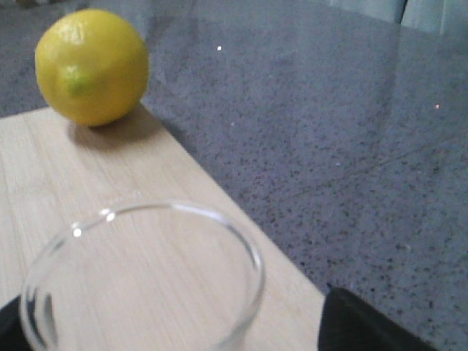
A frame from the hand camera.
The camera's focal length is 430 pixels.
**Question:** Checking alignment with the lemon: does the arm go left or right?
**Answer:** left

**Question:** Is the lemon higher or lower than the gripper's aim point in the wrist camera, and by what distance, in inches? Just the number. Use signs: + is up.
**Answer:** 2.5

